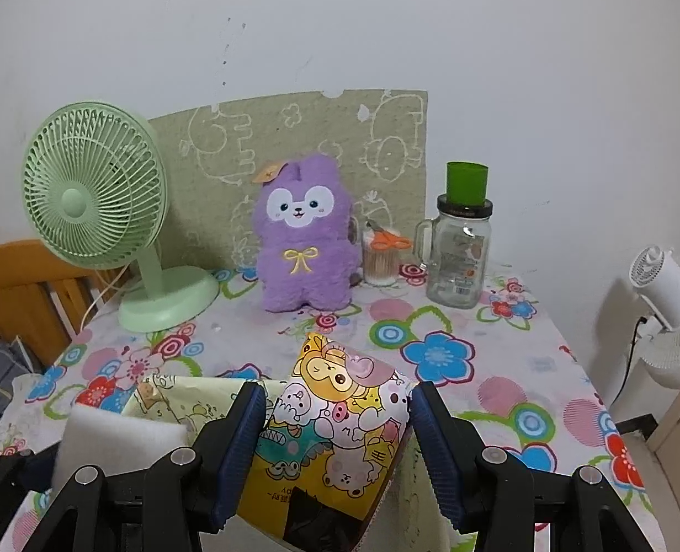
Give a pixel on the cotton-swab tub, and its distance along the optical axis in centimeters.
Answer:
[381,263], 48.2 centimeters

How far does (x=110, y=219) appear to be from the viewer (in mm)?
313

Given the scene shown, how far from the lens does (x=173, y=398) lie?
21.0cm

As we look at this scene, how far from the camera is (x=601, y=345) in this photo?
64.1 cm

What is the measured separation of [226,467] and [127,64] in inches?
24.63

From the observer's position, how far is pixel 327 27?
1.315 ft

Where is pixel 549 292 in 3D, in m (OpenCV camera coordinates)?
(0.416, 0.025, 0.584)

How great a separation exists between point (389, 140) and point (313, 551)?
19.79 inches

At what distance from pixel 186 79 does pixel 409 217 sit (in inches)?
16.78

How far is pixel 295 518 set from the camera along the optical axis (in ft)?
0.27

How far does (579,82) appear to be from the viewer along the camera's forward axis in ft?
1.32

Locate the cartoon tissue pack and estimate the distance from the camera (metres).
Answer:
(341,423), 0.104 metres

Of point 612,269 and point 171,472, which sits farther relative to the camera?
point 612,269

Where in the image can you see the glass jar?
(458, 257)

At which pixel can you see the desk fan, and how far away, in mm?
(95, 202), 297 mm

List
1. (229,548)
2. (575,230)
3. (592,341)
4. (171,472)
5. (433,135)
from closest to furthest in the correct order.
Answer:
(171,472)
(229,548)
(433,135)
(575,230)
(592,341)

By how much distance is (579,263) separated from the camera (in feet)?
1.81

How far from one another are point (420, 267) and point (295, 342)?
25.8 centimetres

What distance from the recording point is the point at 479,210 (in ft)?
1.24

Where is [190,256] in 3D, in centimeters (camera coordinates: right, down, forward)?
(-27.1, -4.0, 57.6)

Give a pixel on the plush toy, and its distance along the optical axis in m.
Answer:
(305, 241), 0.427 m

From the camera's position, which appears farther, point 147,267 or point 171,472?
point 147,267
